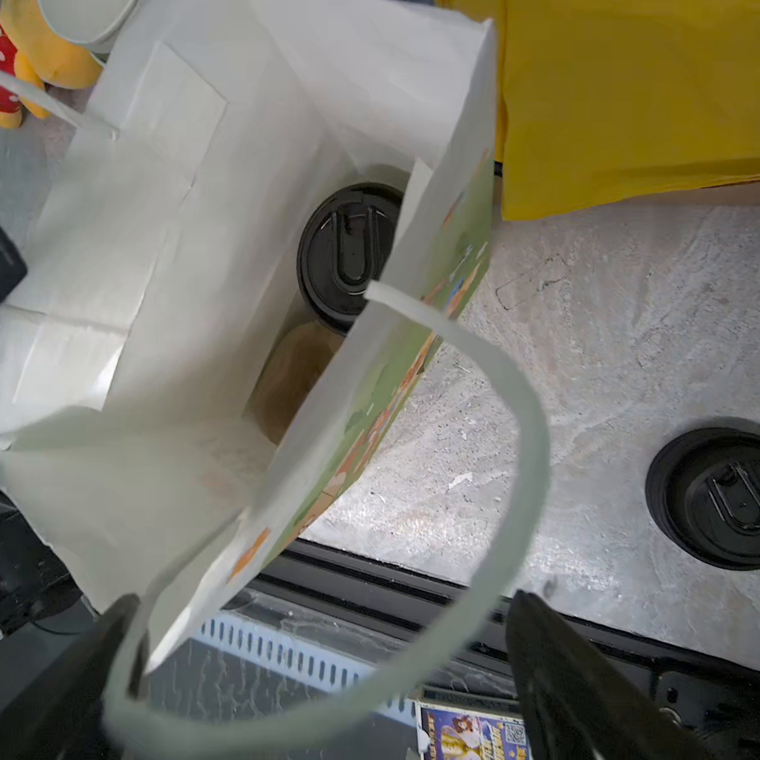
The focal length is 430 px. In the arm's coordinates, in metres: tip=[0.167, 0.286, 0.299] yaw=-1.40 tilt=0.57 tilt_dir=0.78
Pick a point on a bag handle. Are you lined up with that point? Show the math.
Bag handle: at (158, 734)
Going straight down, the gripper lands at: (438, 432)
Error right in the image ≈ -0.018 m
Error up in the image ≈ -0.005 m
Image right, in the arm's axes = (cos(yaw), sin(yaw)) = (cos(-1.40), sin(-1.40)) = (0.170, -0.985)
Image up, in the arm's axes = (-sin(yaw), cos(yaw)) = (0.985, 0.170)
Move = error right × image right + error up × image up = -0.018 × (0.170, -0.985) + (-0.005) × (0.985, 0.170) = (-0.008, 0.017) m
Target = tip + move = (0.167, 0.286) + (-0.008, 0.017) = (0.159, 0.303) m
Distance to move = √((-0.008)² + 0.017²) = 0.019 m
Lined up (within 0.02 m)? 0.019 < 0.02, so yes
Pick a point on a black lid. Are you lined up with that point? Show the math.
Black lid: at (728, 486)
Going straight down, the gripper lands at: (438, 432)
Error right in the image ≈ 0.190 m
Error up in the image ≈ -0.024 m
Image right, in the arm's axes = (cos(yaw), sin(yaw)) = (cos(-1.40), sin(-1.40)) = (0.170, -0.985)
Image up, in the arm's axes = (-sin(yaw), cos(yaw)) = (0.985, 0.170)
Move = error right × image right + error up × image up = 0.190 × (0.170, -0.985) + (-0.024) × (0.985, 0.170) = (0.009, -0.191) m
Target = tip + move = (0.167, 0.286) + (0.009, -0.191) = (0.176, 0.095) m
Distance to move = √(0.009² + (-0.191)²) = 0.191 m
Lined up (within 0.02 m)? 0.191 ≥ 0.02, so no
